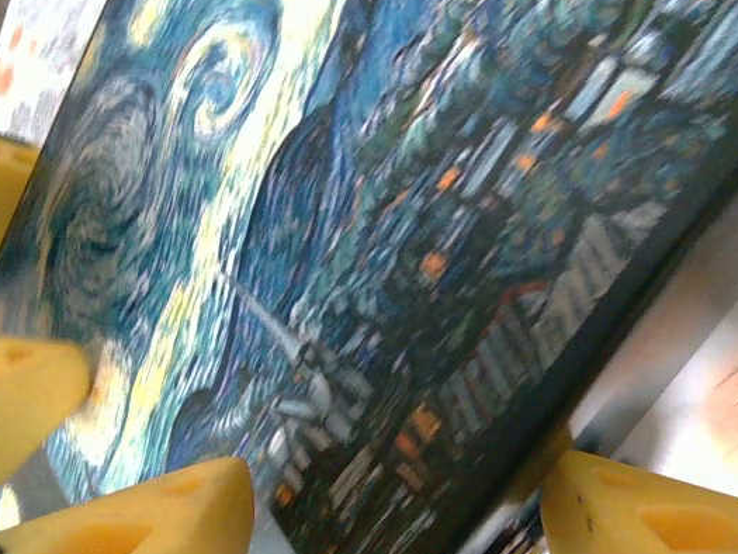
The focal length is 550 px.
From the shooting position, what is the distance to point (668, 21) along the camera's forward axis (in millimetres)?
64

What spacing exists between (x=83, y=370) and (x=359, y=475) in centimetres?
8.5

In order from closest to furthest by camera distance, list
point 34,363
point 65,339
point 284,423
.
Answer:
1. point 284,423
2. point 34,363
3. point 65,339

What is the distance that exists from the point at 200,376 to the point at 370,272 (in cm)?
4.6

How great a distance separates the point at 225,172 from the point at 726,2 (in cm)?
9.1

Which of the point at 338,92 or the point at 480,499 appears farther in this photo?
the point at 338,92

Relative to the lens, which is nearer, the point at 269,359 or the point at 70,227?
the point at 269,359

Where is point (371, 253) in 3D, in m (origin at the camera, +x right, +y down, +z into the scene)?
(0.001, -0.004, 0.089)

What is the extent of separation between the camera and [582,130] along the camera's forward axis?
0.227 ft

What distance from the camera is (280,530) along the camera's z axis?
9.2 centimetres

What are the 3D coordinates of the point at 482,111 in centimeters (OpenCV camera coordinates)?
(1.7, -2.4, 8.0)

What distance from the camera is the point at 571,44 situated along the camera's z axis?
7.2cm

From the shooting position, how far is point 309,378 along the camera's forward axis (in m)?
0.09

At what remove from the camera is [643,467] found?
137 millimetres

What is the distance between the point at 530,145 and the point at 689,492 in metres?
0.05

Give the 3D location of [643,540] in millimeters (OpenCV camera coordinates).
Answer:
(32, 30, 62)

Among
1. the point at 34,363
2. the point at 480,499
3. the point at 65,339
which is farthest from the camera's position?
the point at 65,339

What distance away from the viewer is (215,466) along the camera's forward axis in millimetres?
87

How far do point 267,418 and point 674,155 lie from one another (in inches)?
2.97

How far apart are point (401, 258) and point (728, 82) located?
48 mm

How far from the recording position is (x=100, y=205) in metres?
0.15

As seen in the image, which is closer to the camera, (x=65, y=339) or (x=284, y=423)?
(x=284, y=423)

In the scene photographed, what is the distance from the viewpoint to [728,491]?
12.5 cm
